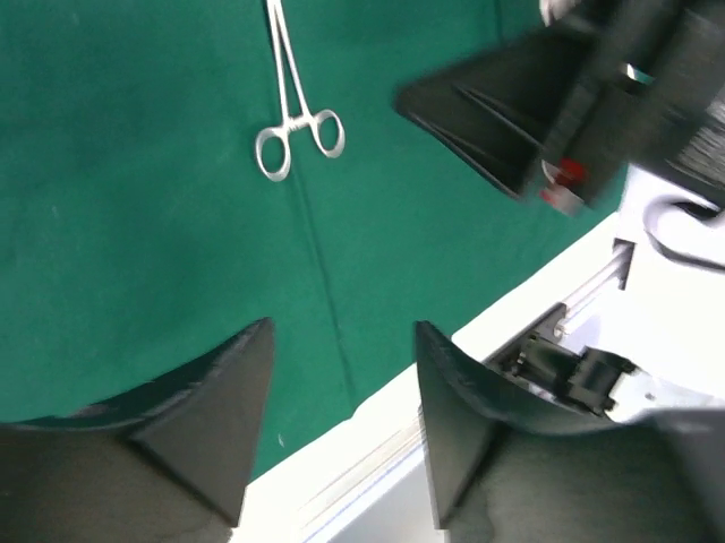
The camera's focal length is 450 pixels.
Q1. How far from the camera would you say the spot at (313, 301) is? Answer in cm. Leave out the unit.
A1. 33.6

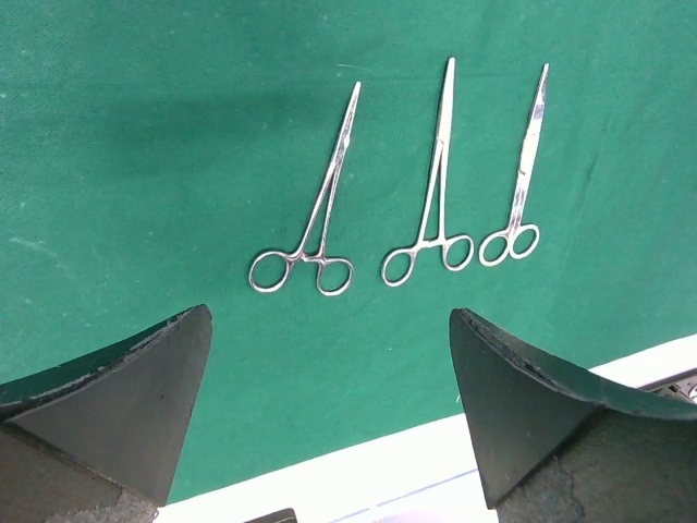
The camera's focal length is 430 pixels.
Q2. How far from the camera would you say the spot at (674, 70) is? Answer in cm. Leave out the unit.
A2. 28.2

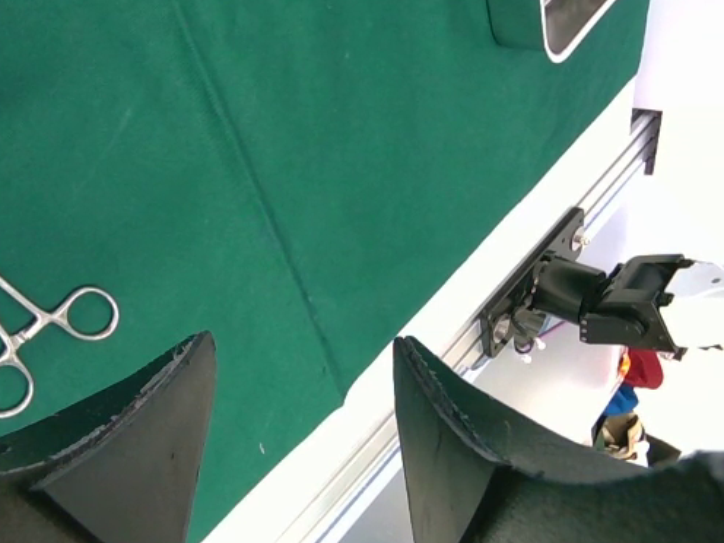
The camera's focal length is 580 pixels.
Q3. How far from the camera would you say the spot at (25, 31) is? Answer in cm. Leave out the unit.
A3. 19.8

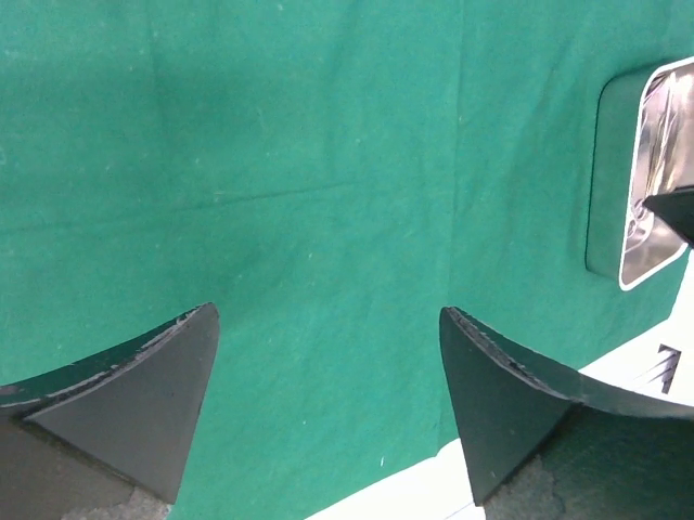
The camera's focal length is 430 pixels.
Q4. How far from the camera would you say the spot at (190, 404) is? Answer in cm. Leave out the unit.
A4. 12.1

